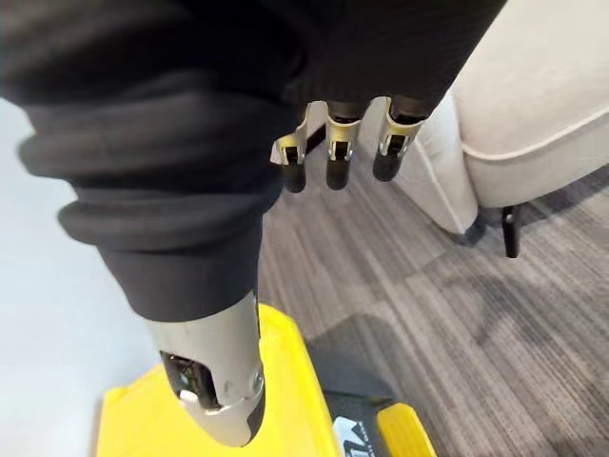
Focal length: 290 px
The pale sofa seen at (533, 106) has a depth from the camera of 28.2cm.
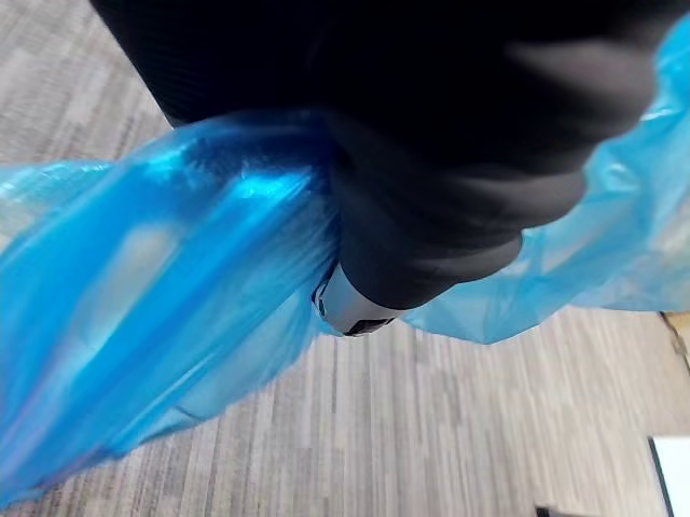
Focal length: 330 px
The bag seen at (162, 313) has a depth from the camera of 10.0cm.
